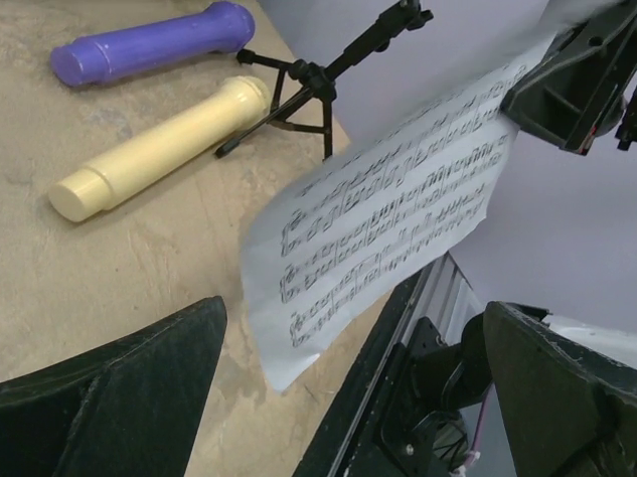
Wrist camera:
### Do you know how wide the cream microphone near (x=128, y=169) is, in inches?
1.2 inches

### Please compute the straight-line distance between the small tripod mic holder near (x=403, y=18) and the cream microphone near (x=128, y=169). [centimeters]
They're about 25.9 centimeters apart.

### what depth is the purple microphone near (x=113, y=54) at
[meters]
Looks like 0.306 meters.

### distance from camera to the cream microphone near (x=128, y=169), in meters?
Its depth is about 0.275 meters.

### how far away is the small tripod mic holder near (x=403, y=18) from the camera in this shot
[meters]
Depth: 0.382 meters.

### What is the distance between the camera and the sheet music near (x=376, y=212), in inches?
Depth: 8.7 inches.

